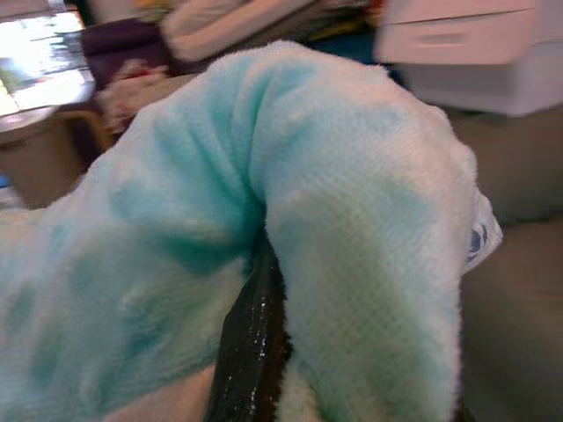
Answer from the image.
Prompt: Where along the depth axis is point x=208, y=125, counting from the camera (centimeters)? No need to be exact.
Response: In this image, the depth of point x=208, y=125 is roughly 9 cm.

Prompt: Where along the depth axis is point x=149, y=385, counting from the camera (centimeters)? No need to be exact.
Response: In this image, the depth of point x=149, y=385 is roughly 8 cm.

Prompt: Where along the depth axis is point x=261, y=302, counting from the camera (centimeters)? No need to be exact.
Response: In this image, the depth of point x=261, y=302 is roughly 7 cm.

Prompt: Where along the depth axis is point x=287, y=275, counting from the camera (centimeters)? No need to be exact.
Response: In this image, the depth of point x=287, y=275 is roughly 6 cm.

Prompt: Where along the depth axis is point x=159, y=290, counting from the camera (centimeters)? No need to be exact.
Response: In this image, the depth of point x=159, y=290 is roughly 8 cm.

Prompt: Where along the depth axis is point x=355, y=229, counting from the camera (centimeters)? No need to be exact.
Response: In this image, the depth of point x=355, y=229 is roughly 6 cm.

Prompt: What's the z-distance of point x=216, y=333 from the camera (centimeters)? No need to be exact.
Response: The depth of point x=216, y=333 is 8 cm.

